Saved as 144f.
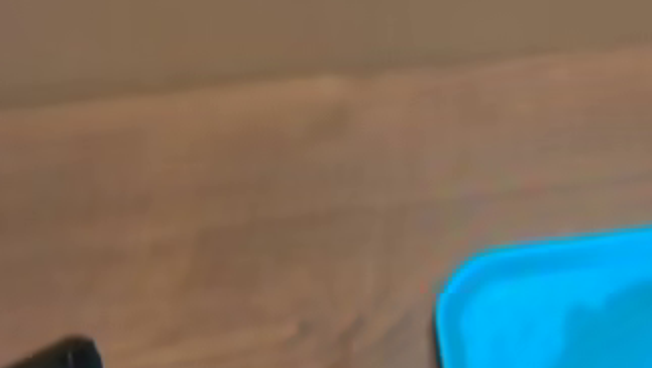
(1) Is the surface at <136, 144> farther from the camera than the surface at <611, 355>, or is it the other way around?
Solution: the surface at <136, 144>
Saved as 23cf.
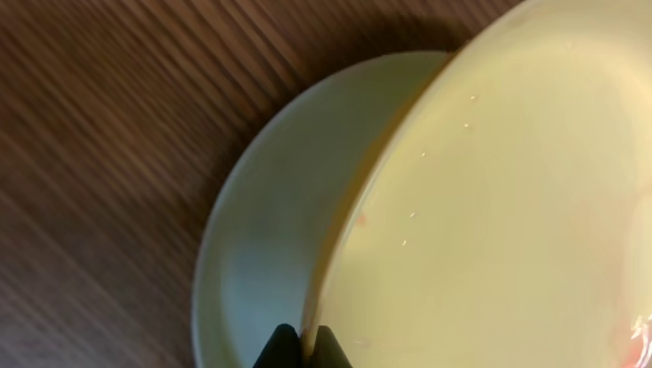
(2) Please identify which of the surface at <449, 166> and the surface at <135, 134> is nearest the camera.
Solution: That's the surface at <449, 166>.
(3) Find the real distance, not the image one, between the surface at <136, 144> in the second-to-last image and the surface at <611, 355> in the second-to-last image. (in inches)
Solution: Straight line: 15.5 inches.
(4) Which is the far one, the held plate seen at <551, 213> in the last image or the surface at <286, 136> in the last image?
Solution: That's the surface at <286, 136> in the last image.
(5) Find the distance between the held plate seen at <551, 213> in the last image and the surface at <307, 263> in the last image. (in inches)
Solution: It's about 3.2 inches.
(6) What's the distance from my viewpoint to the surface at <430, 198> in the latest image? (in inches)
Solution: About 4.5 inches.
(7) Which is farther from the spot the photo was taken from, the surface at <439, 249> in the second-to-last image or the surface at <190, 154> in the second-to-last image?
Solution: The surface at <190, 154> in the second-to-last image is further.
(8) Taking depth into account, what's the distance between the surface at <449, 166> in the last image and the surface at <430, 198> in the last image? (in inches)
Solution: roughly 0.4 inches
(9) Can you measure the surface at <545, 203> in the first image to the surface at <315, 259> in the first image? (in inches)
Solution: About 6.4 inches, straight-line.
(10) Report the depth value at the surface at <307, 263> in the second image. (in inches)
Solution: Depth: 6.0 inches.
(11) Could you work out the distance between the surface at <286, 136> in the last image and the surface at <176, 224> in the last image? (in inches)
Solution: My estimate is 2.1 inches.
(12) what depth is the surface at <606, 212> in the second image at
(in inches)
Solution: 5.2 inches from the camera.
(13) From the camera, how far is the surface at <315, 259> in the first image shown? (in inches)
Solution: I'd say 17.7 inches.
